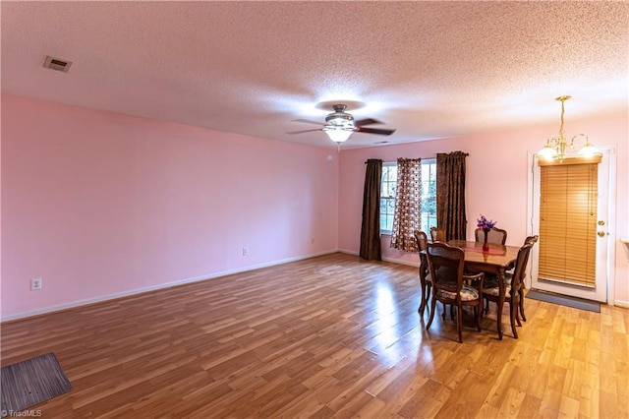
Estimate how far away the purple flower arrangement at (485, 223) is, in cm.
389.3
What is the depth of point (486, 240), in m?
3.92
